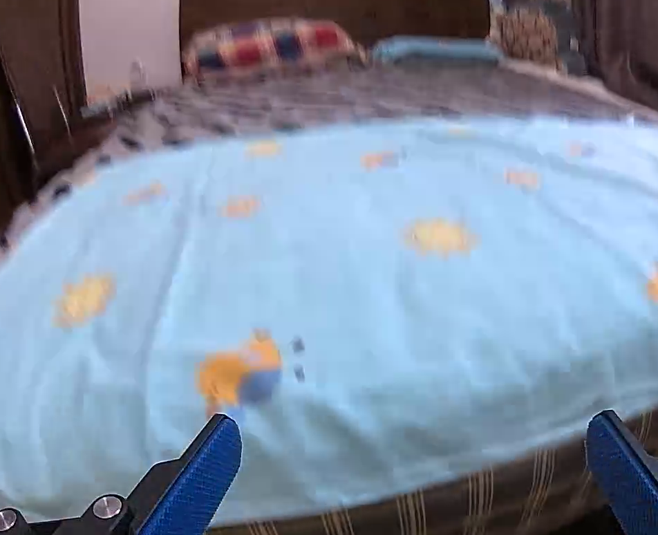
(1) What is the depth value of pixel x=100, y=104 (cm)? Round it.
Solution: 164 cm
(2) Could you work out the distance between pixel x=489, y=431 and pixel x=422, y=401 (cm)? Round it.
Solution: 4 cm
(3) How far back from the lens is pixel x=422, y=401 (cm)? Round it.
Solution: 20 cm
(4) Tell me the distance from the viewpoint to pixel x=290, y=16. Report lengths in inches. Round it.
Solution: 67 in
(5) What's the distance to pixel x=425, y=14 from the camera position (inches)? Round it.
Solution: 69 in
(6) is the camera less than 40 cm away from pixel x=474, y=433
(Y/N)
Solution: Y
